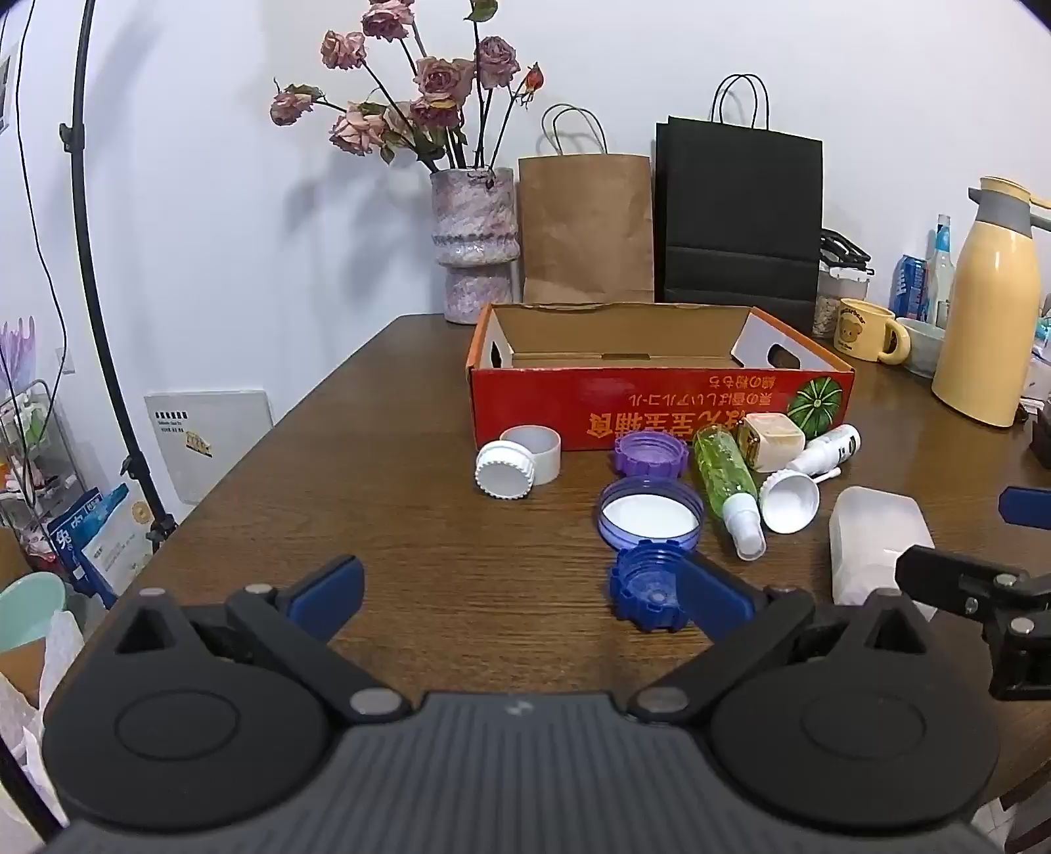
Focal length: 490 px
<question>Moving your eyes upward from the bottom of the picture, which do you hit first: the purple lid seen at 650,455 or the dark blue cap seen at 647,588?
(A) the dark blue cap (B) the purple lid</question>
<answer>A</answer>
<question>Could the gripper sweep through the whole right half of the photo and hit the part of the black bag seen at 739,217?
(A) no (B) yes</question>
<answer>B</answer>
